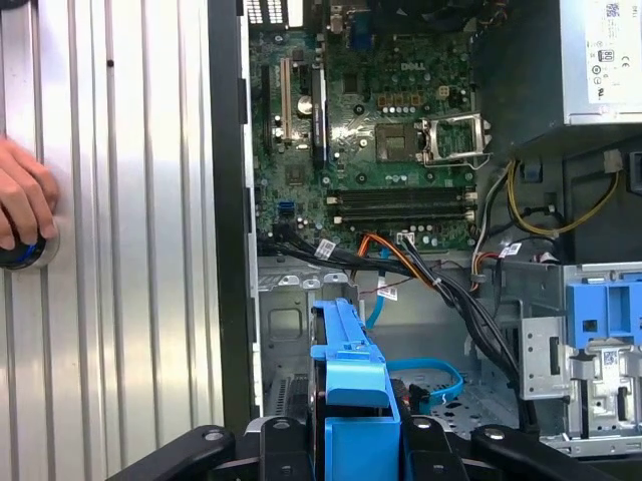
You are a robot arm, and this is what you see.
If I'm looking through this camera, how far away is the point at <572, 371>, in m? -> 0.292 meters
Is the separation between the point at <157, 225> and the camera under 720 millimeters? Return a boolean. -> true
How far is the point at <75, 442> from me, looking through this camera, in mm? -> 435 millimeters
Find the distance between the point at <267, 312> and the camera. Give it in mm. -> 442 millimeters
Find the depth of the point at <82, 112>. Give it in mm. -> 438 millimeters
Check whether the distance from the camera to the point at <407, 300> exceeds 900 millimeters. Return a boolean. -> false
